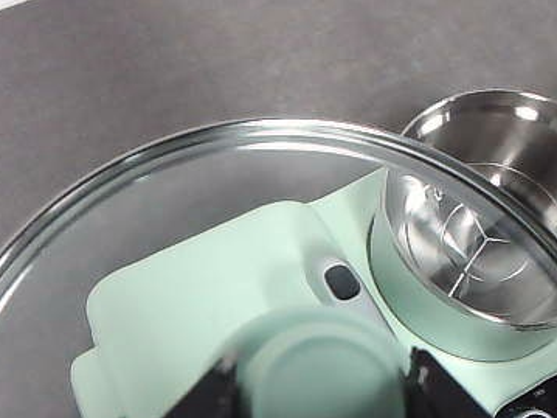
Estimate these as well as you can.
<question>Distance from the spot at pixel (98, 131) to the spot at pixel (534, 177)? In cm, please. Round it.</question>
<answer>About 35 centimetres</answer>
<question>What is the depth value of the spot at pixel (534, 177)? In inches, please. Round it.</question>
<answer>About 18 inches</answer>
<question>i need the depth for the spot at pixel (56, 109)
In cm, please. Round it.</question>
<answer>About 61 centimetres</answer>
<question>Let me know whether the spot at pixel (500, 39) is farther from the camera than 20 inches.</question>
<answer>Yes</answer>
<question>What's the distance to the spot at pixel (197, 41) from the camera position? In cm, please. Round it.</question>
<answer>About 64 centimetres</answer>
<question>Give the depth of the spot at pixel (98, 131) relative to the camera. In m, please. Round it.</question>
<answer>About 0.60 metres</answer>
